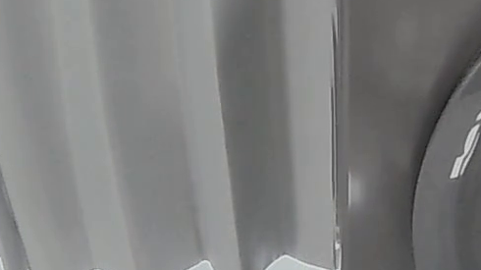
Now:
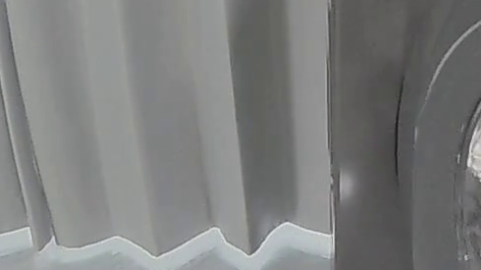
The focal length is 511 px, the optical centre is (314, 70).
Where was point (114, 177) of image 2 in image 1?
[92, 207]
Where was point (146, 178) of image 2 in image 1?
[126, 210]
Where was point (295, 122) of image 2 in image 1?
[294, 148]
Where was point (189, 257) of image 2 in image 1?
out of view
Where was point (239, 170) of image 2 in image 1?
[230, 202]
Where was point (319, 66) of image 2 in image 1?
[321, 86]
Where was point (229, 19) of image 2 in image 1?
[217, 33]
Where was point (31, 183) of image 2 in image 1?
[1, 210]
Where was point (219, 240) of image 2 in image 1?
out of view
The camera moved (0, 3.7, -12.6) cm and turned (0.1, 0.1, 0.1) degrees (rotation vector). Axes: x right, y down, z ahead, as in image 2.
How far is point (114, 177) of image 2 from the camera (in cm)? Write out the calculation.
Same point in image 1: (92, 207)
Lens distortion: too large to triangulate
Depth ≈ 105.5 cm
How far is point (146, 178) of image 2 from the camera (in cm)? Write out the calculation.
Same point in image 1: (126, 210)
Lens distortion: too large to triangulate
Depth ≈ 100.4 cm
